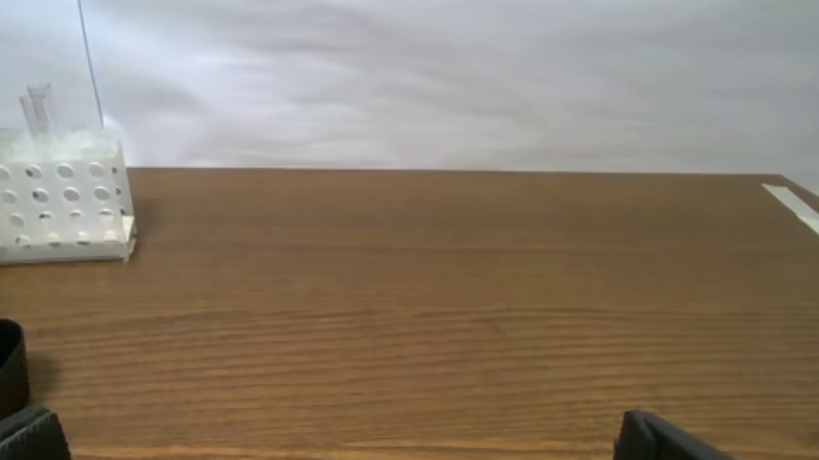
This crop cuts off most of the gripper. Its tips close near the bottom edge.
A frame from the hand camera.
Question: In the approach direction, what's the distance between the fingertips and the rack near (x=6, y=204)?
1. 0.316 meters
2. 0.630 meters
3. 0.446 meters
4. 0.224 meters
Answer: 1

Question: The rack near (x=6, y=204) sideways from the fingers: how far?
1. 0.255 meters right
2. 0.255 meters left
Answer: 2

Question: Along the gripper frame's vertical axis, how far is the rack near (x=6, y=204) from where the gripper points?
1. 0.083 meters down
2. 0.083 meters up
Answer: 1

